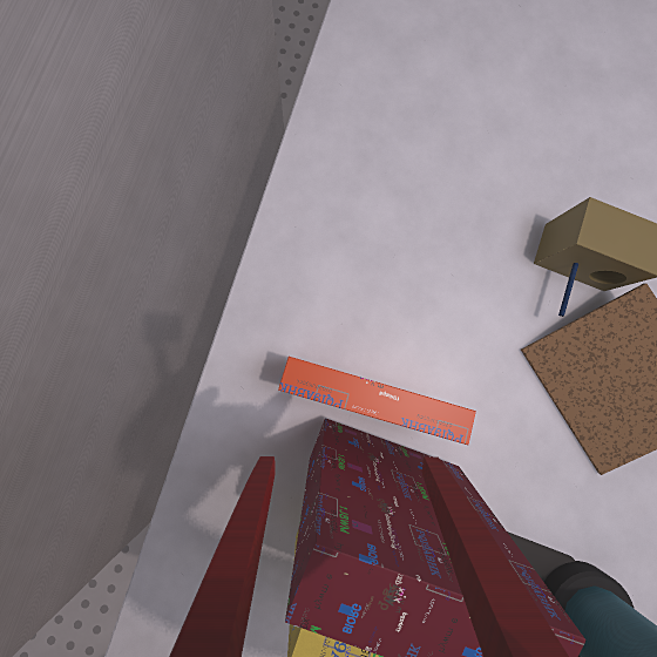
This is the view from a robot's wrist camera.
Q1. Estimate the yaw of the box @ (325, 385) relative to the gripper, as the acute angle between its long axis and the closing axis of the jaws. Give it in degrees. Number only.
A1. 16

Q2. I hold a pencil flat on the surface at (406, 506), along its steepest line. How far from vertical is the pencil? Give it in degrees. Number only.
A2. 13

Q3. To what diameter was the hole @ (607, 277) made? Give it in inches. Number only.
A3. 1.3

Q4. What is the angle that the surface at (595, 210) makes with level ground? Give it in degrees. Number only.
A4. 0

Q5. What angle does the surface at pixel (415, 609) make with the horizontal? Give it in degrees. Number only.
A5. 13

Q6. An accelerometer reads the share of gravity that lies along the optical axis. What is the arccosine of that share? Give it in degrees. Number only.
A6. 8

